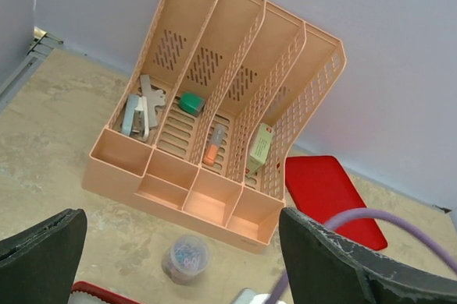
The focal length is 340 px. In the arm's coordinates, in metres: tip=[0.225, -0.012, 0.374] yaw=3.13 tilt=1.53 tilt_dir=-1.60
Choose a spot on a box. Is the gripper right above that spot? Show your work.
Box: pixel (120, 299)
Going straight down, the gripper lands: below the picture
Offset right in the picture ≈ 0.033 m
Offset up in the picture ≈ 0.057 m
Picture right, in the arm's axes = (cos(yaw), sin(yaw)) = (cos(3.13), sin(3.13)) = (-1.000, 0.012)
Picture up, in the arm's axes = (-sin(yaw), cos(yaw)) = (-0.012, -1.000)
Move = offset right × picture right + offset up × picture up = 0.033 × (-1.000, 0.012) + 0.057 × (-0.012, -1.000) = (-0.034, -0.057) m
Goal = tip + move = (0.225, -0.012) + (-0.034, -0.057) = (0.191, -0.069) m
Distance to move = √((-0.034)² + (-0.057)²) = 0.066 m
Lined up (within 0.02 m)? 0.066 ≥ 0.02, so no
